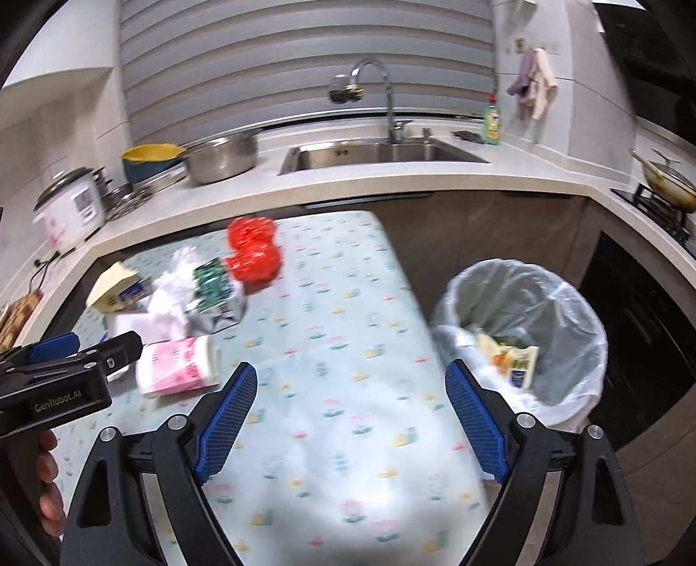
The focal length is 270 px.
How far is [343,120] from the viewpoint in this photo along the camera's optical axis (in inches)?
38.18

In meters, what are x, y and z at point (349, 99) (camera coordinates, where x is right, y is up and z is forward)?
(0.003, 0.529, 0.663)

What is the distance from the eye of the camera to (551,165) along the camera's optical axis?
0.714 metres

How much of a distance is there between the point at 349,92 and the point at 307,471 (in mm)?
829

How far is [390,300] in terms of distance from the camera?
0.331m

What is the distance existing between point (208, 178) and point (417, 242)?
1.956 ft

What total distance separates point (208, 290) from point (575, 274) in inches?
43.21

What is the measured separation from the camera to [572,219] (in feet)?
2.180

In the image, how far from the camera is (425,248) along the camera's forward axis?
674 mm

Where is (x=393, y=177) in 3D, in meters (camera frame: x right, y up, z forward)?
(0.094, 0.220, 0.540)

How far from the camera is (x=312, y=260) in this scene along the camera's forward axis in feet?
1.371

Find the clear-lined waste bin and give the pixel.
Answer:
(566,305)

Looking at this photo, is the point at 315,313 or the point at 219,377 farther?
the point at 315,313

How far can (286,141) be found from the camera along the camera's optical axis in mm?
952

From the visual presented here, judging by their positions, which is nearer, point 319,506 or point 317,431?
point 319,506

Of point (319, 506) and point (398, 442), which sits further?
point (398, 442)

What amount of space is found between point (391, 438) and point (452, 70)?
130.3 centimetres

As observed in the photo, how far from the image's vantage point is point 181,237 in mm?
556
